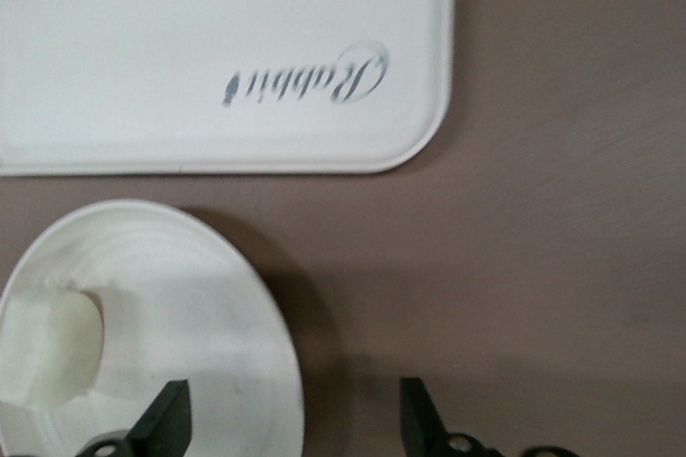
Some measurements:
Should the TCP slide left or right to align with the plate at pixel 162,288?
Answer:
Left
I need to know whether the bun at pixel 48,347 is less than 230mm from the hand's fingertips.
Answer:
Yes
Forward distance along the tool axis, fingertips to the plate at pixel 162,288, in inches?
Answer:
3.3in
